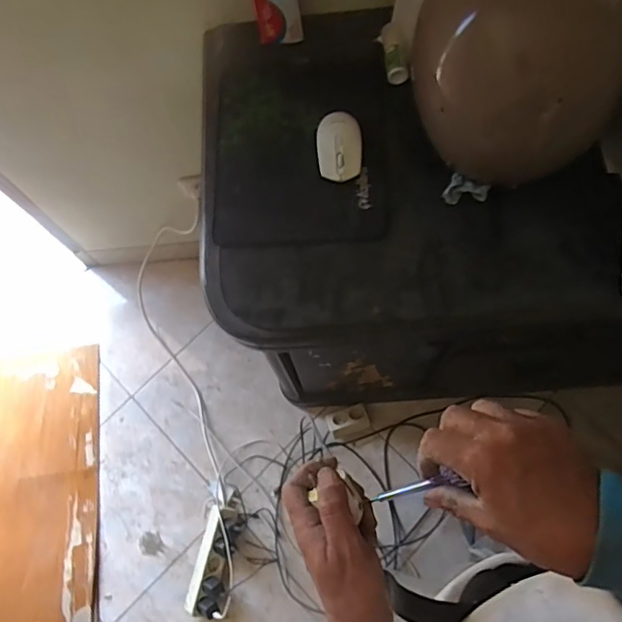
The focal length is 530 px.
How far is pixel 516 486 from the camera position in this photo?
320mm

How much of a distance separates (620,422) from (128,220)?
136.8cm

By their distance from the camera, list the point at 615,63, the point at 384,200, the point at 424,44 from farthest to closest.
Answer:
1. the point at 384,200
2. the point at 424,44
3. the point at 615,63

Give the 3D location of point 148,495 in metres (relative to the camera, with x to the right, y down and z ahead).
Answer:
(-0.430, 0.487, 1.408)

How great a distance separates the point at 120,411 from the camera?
1.46m

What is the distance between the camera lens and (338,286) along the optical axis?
2.206 feet

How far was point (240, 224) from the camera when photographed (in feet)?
2.31

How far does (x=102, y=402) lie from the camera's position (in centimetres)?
147.8

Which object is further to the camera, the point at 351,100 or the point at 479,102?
the point at 351,100

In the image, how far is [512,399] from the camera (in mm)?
1379

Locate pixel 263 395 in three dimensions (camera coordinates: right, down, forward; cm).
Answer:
(-12.9, 23.0, 145.6)

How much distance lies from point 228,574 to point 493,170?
1095mm

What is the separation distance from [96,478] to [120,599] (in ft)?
1.00

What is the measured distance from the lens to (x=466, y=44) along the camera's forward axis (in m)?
0.58

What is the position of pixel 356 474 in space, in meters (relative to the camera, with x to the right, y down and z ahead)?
(0.116, 0.420, 1.371)

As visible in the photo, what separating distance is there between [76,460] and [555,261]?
4.230 ft

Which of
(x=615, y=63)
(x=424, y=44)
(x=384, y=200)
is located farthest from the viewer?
(x=384, y=200)

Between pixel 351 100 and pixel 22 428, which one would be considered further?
pixel 22 428

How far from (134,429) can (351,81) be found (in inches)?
43.01

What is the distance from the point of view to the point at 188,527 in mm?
1369

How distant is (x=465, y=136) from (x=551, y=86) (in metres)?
0.10

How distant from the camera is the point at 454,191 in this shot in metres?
0.68

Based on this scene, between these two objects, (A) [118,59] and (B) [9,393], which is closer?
(A) [118,59]
